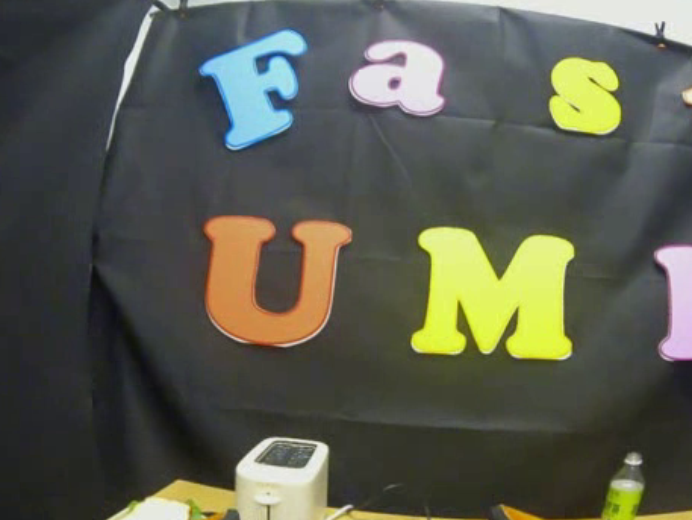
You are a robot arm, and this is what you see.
which is deeper the white toaster @ (282, 488) or the spot at pixel (536, 162)
The farther one is the spot at pixel (536, 162).
Estimate the camera's range to the green bottle @ (621, 501).
579 millimeters from the camera.
is the spot at pixel (485, 376) closer than 2000 millimeters to the camera
(yes/no)
Yes
What's the distance between the white toaster @ (282, 488) and the green bottle @ (621, 501)?
It's about 530 millimeters.
